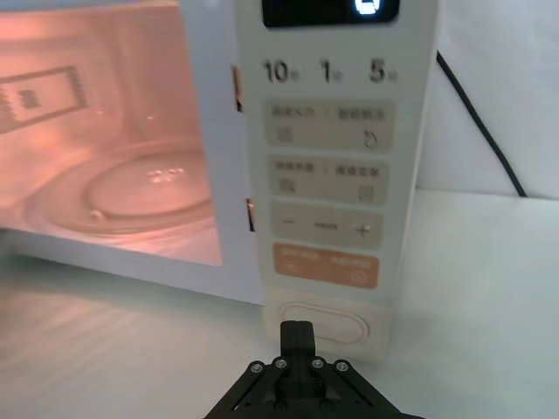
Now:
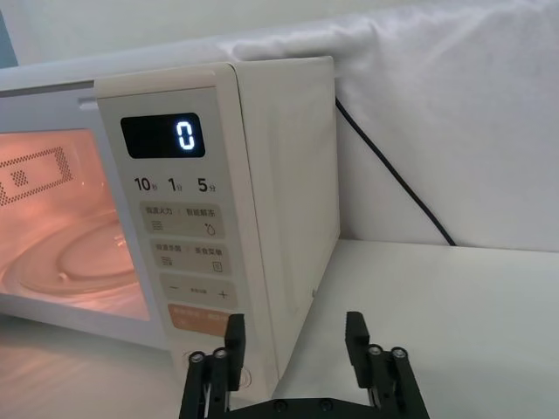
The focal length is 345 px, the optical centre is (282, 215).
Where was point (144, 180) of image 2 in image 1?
[280, 65]
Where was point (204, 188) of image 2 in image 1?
[379, 77]
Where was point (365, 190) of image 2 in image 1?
[434, 131]
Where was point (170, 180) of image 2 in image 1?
[324, 64]
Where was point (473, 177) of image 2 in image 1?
out of view
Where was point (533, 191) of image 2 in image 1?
out of view
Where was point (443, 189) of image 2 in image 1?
[528, 132]
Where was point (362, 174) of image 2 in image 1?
[433, 111]
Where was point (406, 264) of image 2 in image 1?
[479, 215]
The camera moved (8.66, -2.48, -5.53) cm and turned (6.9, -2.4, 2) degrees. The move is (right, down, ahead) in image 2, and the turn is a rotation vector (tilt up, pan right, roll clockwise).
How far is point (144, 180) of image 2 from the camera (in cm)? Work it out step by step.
Match in image 1: (280, 65)
Lens distortion: small
With the camera's turn undone = (280, 65) rotated by (-6.9, 2.4, -2) degrees = (290, 112)
Parallax in x = 290 - 144 = 146 px
Pixels from centre = 290 - 282 = 8 px
Depth = (focal length * move right - pixels from centre * move ahead) / parallax = (345 * 8.66 - 8 * (-5.53)) / 146 = (2987.7 - (-44.24)) / 146 = 3031.94 / 146 = 20.8 cm
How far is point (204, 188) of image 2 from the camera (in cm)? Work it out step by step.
Match in image 1: (379, 77)
Lens distortion: small
With the camera's turn undone = (379, 77) rotated by (-6.9, 2.4, -2) degrees = (386, 118)
Parallax in x = 386 - 204 = 182 px
Pixels from centre = 386 - 282 = 104 px
Depth = (focal length * move right - pixels from centre * move ahead) / parallax = (345 * 8.66 - 104 * (-5.53)) / 182 = (2987.7 - (-575.12)) / 182 = 3562.82 / 182 = 19.6 cm
